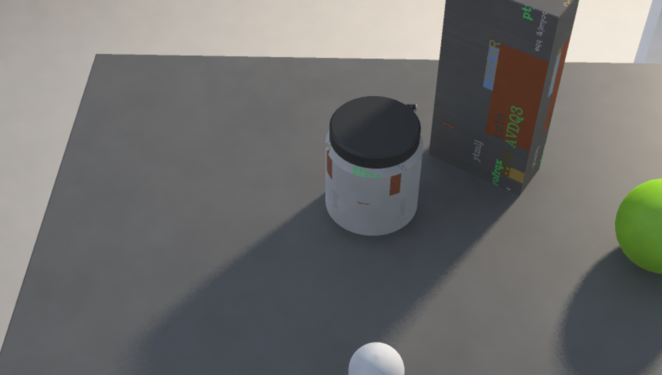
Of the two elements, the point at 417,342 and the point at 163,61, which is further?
the point at 163,61

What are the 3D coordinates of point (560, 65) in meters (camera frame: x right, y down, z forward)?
(0.182, -0.097, 0.729)

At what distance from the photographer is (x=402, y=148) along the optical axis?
70.6 centimetres

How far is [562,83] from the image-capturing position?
2.971 feet

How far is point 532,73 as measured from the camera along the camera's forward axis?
709 mm

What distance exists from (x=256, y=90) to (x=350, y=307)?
0.898 feet

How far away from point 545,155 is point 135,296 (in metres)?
0.38

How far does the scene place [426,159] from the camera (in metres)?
0.83

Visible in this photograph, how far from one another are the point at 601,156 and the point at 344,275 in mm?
271

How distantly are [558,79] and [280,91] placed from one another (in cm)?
27.9

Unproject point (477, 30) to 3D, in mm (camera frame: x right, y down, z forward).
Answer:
(113, -122, 714)

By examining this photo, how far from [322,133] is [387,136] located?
0.492 ft

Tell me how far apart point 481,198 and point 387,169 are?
4.91 inches

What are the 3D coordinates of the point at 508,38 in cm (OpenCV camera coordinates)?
(13.5, -11.3, 70.2)

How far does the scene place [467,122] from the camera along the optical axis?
782mm

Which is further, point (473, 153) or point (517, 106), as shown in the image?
point (473, 153)

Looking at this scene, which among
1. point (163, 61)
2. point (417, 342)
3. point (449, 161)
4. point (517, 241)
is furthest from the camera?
point (163, 61)

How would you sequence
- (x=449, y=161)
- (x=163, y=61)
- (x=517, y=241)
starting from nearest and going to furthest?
(x=517, y=241), (x=449, y=161), (x=163, y=61)

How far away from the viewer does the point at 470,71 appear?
2.442ft

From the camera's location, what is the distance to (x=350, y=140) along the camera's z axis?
0.71 meters

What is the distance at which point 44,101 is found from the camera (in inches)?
73.45

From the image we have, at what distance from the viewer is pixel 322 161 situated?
2.723 feet

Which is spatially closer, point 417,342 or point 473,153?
point 417,342
